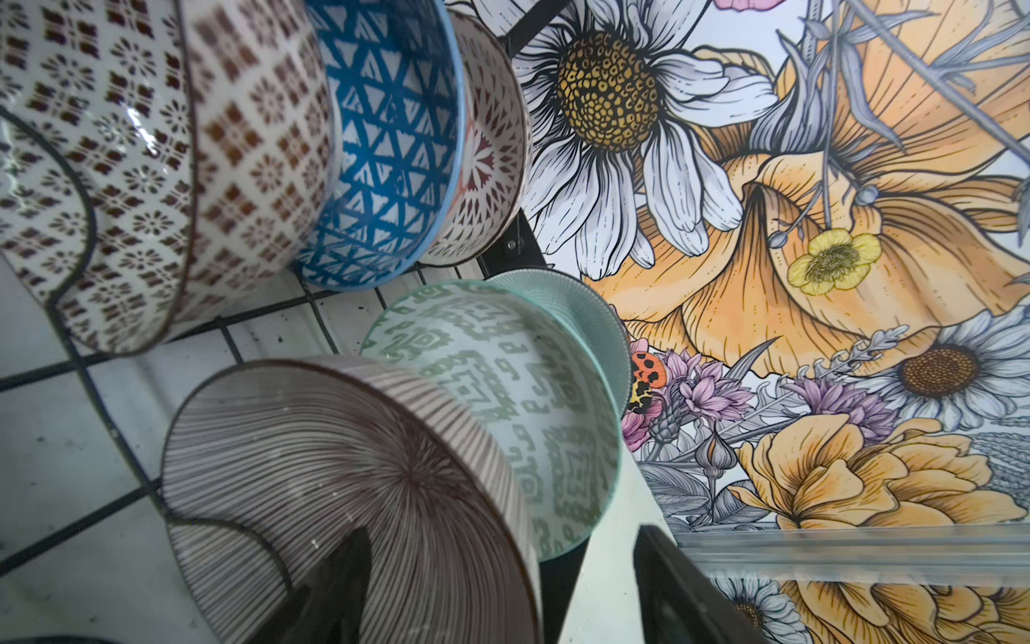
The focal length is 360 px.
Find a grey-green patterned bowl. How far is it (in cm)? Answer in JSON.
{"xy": [463, 331], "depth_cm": 18.5}
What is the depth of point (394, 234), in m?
0.180
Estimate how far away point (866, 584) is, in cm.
42.2
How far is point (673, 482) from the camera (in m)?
0.517
